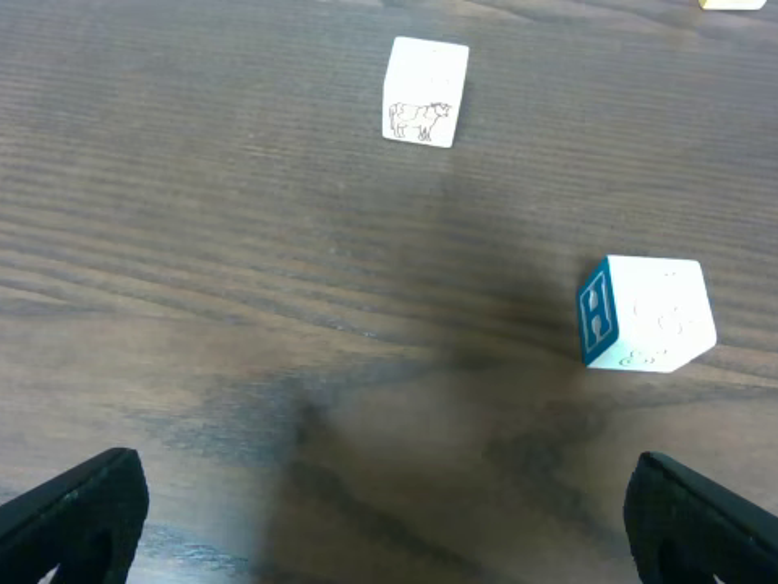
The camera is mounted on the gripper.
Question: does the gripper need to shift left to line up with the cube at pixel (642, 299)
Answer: no

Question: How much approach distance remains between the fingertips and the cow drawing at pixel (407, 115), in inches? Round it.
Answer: 6 in

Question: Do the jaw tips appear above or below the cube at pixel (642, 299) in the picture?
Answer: below

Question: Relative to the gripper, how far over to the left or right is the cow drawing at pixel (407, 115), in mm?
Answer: 11 mm right

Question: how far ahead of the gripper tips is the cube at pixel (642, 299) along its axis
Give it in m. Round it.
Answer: 0.08 m

